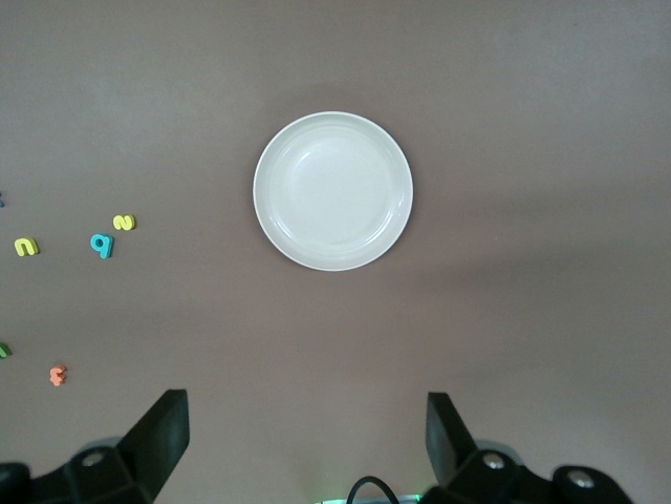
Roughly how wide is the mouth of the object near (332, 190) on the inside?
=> 187 mm
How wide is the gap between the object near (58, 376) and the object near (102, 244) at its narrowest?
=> 197 mm
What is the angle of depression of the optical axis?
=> 75 deg
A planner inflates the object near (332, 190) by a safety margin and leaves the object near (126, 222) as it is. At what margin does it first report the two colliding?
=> 168 mm
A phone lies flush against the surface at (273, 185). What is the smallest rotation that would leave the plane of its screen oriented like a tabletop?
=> 20 deg
